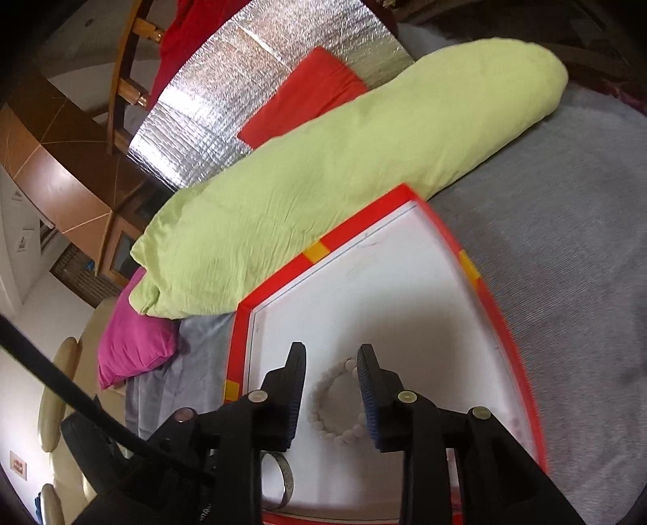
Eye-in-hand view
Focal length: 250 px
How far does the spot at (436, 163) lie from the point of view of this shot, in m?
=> Estimated at 0.21 m.
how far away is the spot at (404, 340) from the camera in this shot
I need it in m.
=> That's 0.17 m.
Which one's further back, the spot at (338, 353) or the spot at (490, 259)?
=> It's the spot at (338, 353).
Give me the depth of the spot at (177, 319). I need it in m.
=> Somewhere near 0.54 m.
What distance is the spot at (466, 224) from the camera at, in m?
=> Depth: 0.19 m.
